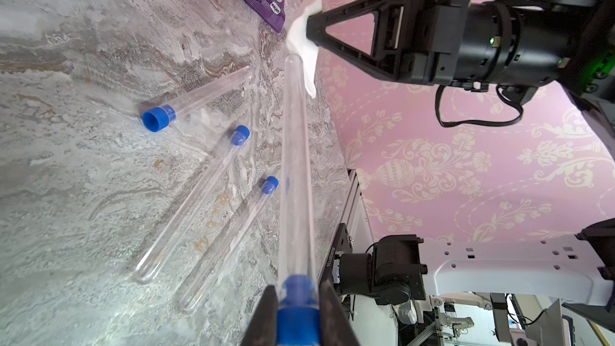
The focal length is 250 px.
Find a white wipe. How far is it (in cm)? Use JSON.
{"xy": [298, 44], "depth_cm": 20.9}
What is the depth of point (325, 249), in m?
0.45
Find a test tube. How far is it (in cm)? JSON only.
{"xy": [157, 255], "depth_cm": 18.1}
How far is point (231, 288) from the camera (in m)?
0.24
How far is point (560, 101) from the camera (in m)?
0.52
